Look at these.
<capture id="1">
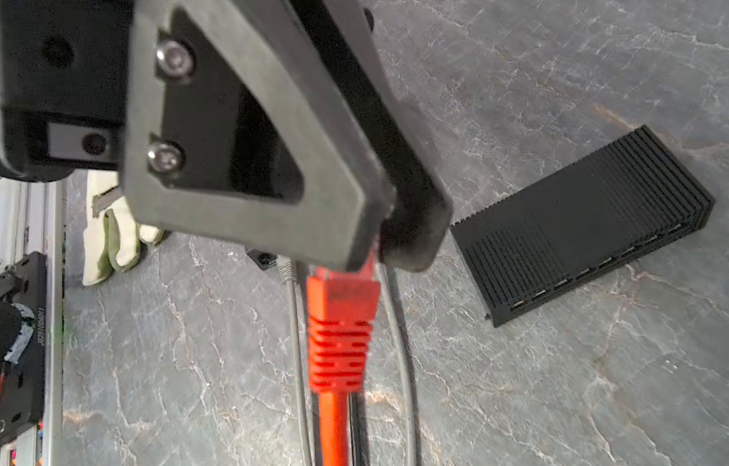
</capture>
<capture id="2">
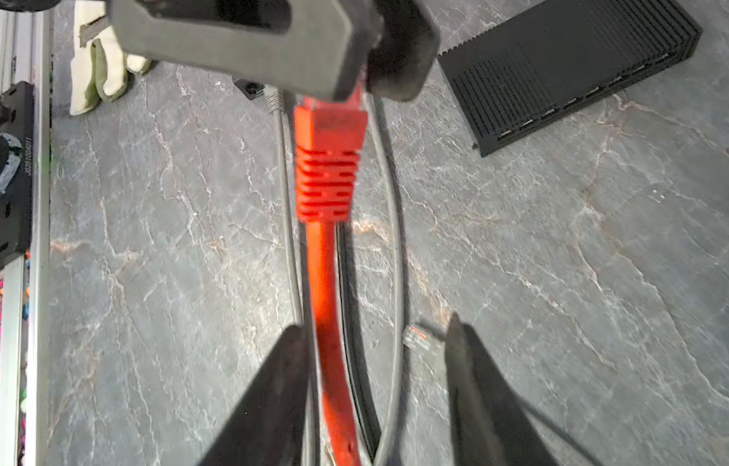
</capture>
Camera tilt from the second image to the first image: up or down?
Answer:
up
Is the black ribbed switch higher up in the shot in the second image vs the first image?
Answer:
yes
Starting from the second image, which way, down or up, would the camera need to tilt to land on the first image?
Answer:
up
